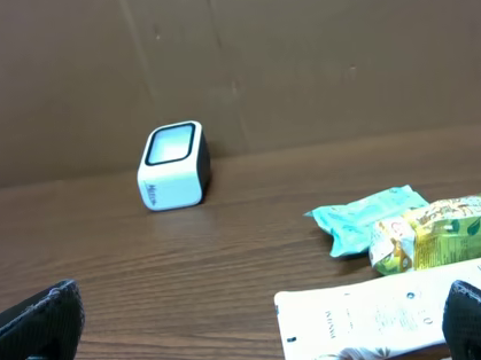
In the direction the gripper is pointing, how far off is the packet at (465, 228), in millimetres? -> About 182 millimetres.
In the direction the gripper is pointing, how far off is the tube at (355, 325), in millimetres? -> About 120 millimetres.
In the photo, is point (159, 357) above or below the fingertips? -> Below.
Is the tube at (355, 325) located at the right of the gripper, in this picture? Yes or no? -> Yes.
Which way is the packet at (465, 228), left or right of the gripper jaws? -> Right.
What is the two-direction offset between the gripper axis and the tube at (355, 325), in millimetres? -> 65 millimetres to the right and 141 millimetres down.
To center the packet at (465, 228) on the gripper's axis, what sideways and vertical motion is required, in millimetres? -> 165 millimetres to the right and 102 millimetres down.
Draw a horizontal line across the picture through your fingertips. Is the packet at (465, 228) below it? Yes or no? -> No.
